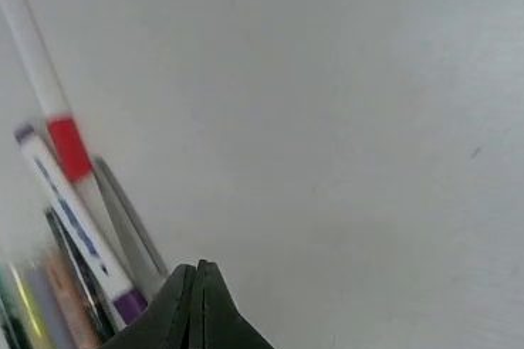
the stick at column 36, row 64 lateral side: left
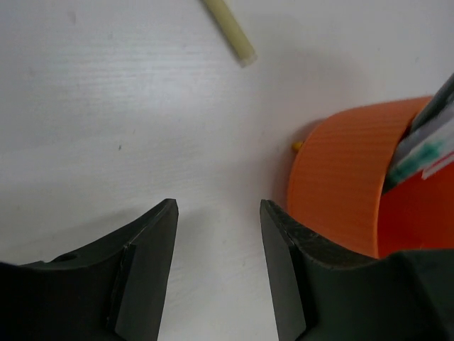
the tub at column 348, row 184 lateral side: right
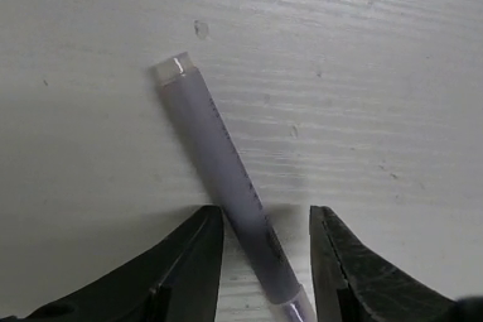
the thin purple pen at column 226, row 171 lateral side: left
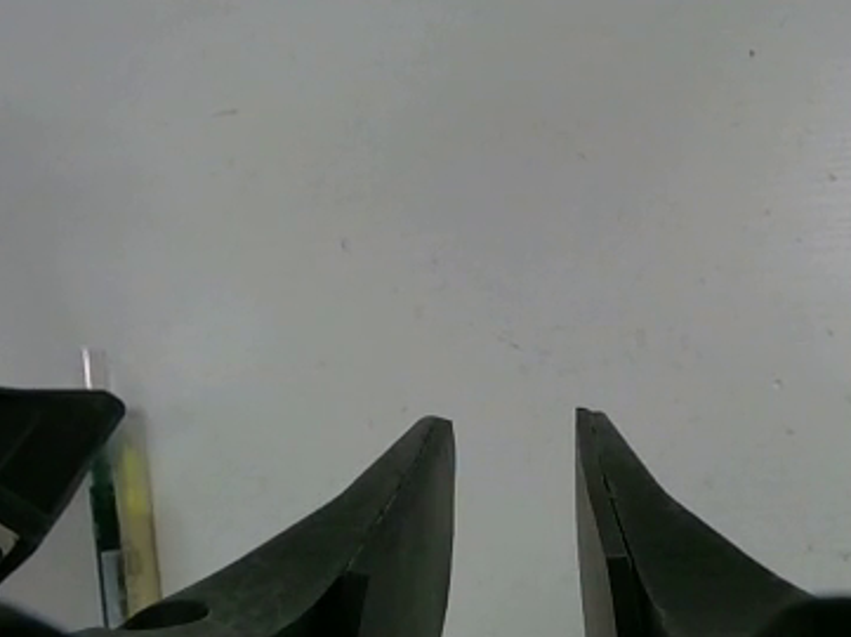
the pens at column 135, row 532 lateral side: left
